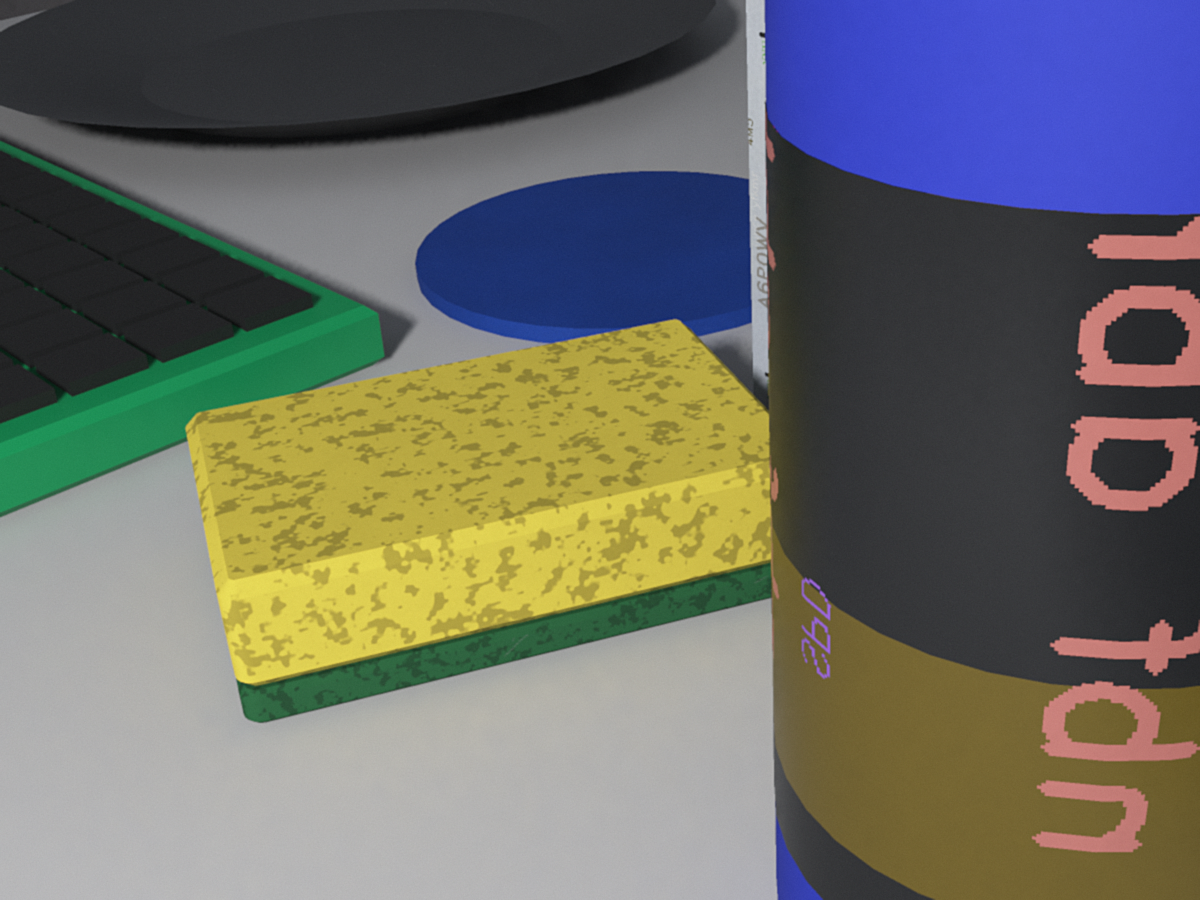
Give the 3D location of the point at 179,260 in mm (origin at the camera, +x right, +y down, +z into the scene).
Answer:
(-94, -42, 341)

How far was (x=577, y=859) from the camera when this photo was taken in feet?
0.635

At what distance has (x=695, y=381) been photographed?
10.04 inches

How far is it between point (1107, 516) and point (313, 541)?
0.126m

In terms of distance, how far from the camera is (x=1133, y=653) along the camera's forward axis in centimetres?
12.9

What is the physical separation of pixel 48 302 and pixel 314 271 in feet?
0.232

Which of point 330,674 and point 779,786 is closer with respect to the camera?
point 779,786

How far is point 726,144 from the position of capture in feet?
1.450

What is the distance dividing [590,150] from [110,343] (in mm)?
183

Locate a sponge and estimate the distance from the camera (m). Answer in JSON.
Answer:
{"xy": [480, 513], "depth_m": 0.222}

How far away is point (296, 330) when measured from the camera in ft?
1.018

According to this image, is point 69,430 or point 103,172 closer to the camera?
point 69,430

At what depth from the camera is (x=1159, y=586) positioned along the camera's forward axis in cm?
12.6

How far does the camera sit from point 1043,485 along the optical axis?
12.3 centimetres

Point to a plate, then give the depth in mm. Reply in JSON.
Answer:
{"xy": [315, 59], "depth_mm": 544}

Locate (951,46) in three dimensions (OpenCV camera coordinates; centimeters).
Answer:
(2.6, -2.9, 11.1)

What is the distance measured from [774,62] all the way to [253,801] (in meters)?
0.127

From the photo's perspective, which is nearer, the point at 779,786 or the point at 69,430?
the point at 779,786

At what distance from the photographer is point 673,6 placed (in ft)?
1.733
